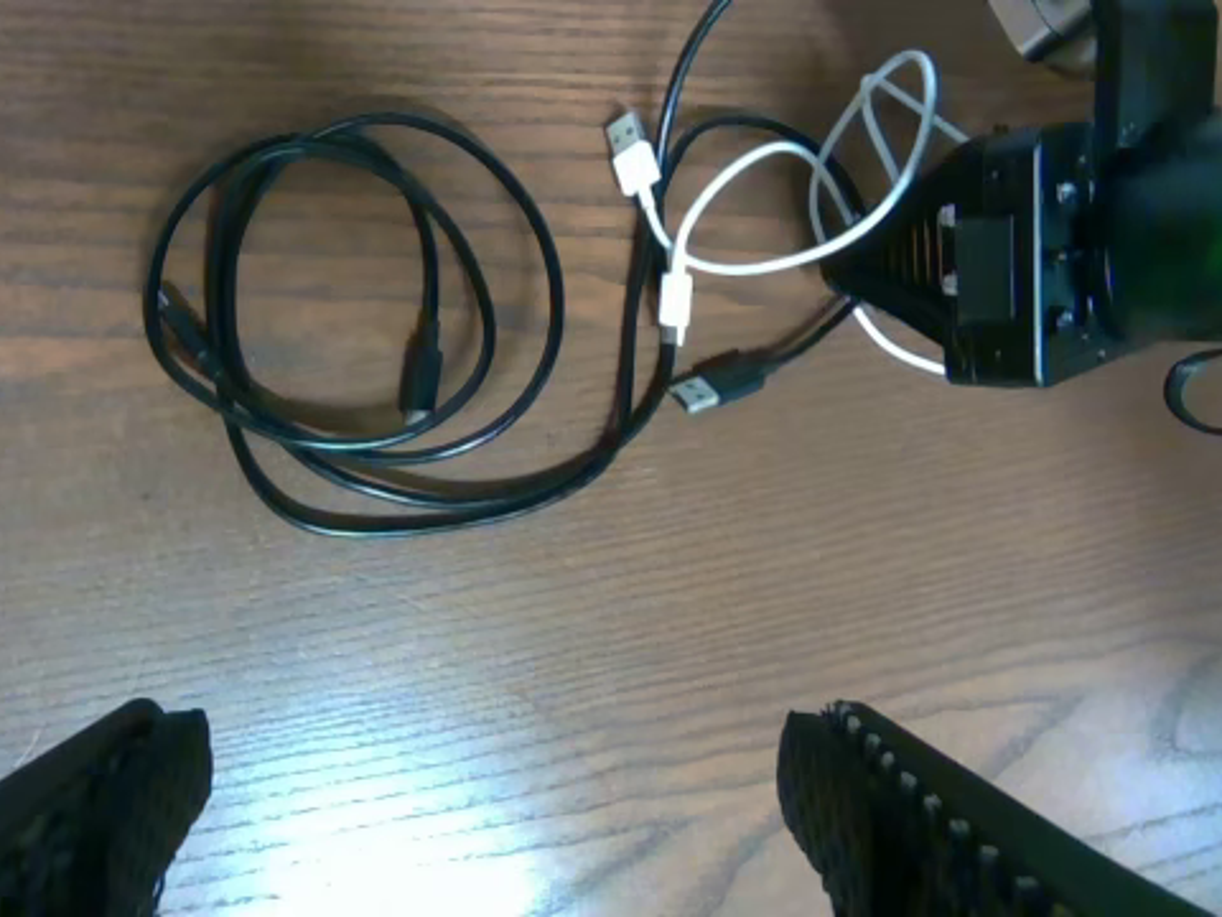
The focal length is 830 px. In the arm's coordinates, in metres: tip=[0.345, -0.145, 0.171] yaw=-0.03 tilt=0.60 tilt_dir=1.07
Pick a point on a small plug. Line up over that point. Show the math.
Small plug: pixel (423, 357)
Where the gripper would land: (331, 600)
Offset right in the image ≈ 0.028 m
Offset up in the image ≈ 0.079 m
Image right, in the arm's axes = (cos(yaw), sin(yaw)) = (cos(-0.03), sin(-0.03)) = (1.000, -0.030)
Image up, in the arm's axes = (-sin(yaw), cos(yaw)) = (0.030, 1.000)
Move = offset right * image right + offset up * image up = 0.028 * (1.000, -0.030) + 0.079 * (0.030, 1.000) = (0.030, 0.078) m
Target = tip + move = (0.345, -0.145) + (0.030, 0.078) = (0.375, -0.067) m
Length of the move = sqrt(0.030^2 + 0.078^2) = 0.084 m
Already lined up (within 0.02 m)? 0.084 >= 0.02, so no
